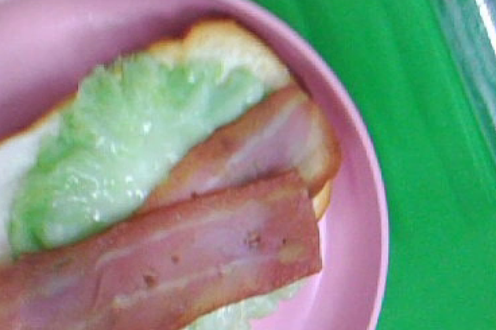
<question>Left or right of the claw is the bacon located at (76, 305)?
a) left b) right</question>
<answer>a</answer>
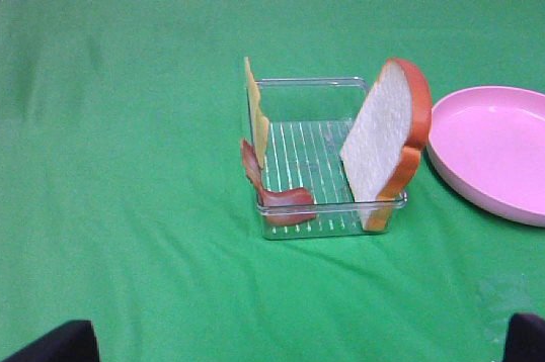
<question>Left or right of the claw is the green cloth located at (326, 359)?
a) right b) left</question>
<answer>a</answer>
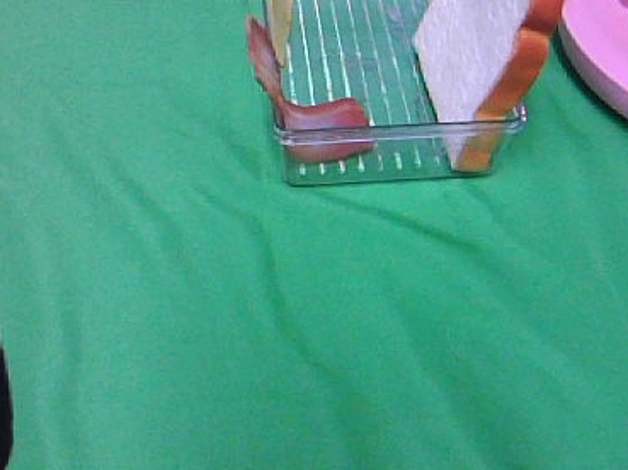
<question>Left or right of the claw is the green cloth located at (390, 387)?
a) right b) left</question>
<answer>a</answer>
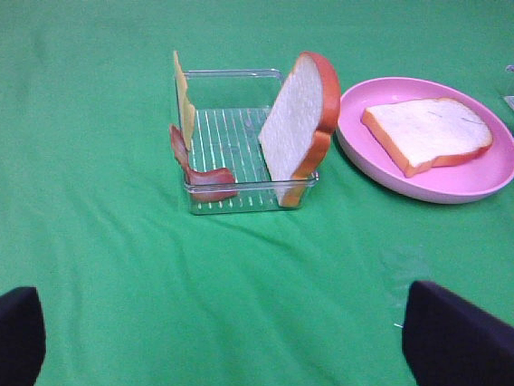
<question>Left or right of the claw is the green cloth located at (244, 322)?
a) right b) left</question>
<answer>a</answer>
